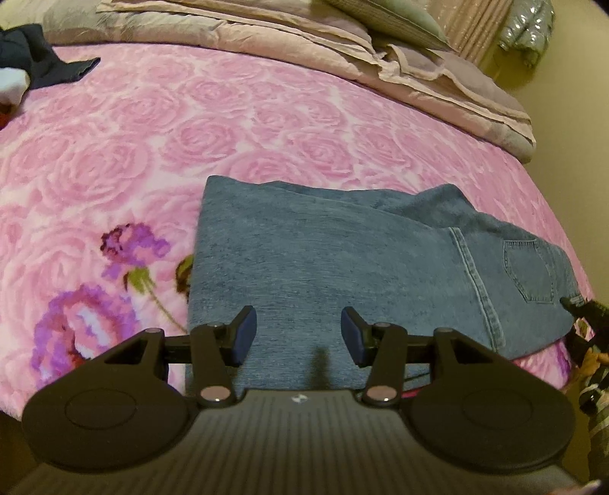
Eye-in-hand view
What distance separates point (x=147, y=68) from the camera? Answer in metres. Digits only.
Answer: 0.41
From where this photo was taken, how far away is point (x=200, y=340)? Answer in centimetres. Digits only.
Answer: 9
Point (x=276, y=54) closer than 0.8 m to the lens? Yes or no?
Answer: yes
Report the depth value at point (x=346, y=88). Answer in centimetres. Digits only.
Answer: 58
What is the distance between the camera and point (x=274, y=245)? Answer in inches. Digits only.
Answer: 9
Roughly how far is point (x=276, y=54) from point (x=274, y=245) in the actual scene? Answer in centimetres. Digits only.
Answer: 56
